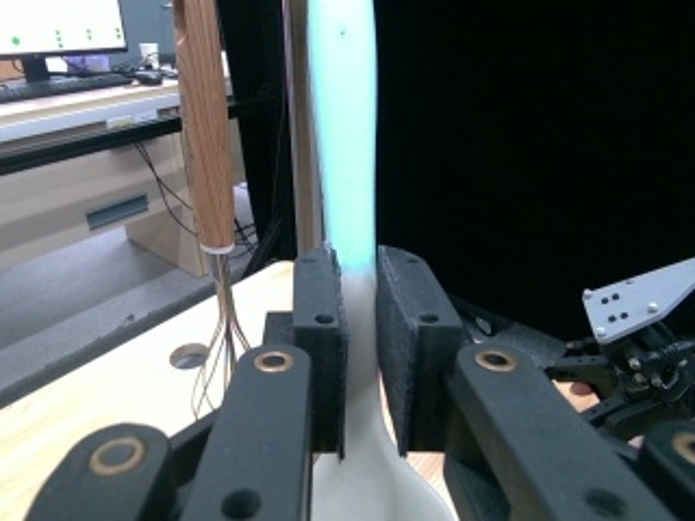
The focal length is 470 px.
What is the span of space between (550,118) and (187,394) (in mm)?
994

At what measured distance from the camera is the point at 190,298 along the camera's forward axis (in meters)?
1.689

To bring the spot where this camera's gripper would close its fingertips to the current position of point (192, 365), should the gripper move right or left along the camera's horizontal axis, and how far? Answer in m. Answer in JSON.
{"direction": "left", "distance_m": 0.186}

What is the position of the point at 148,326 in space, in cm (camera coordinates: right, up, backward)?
(-67.6, -22.5, -154.9)

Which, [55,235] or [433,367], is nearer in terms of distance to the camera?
[433,367]

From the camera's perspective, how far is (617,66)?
99.2cm

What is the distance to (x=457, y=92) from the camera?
1.215 meters

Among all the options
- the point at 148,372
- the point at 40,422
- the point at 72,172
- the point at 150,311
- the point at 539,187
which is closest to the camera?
the point at 40,422

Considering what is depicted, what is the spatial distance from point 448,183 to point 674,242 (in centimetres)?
53.4

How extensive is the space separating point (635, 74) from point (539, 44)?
19.9cm

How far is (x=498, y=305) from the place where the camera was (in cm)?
142.9

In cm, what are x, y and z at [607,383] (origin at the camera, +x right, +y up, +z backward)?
(20.4, -9.7, -38.9)

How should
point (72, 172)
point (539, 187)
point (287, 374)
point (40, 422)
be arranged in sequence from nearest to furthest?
point (287, 374), point (40, 422), point (539, 187), point (72, 172)

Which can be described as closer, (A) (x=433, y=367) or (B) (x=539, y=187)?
(A) (x=433, y=367)

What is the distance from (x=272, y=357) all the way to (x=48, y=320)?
5.958 feet

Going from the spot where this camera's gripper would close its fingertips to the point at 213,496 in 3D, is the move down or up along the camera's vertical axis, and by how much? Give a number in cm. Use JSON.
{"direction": "down", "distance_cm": 1.7}

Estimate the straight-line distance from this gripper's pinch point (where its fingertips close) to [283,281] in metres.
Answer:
0.608

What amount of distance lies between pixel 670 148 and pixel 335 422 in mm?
1159

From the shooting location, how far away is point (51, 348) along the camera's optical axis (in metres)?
1.431

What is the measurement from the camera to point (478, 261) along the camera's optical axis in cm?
140.3

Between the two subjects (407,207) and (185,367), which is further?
(407,207)

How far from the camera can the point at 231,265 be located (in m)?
1.854

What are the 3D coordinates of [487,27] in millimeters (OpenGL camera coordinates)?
(318, 535, -1107)

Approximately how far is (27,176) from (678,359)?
4.805 feet

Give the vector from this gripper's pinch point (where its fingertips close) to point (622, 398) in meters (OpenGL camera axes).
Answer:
(0.192, -0.089, -0.233)

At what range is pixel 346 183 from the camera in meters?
0.097

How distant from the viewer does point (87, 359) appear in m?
1.398
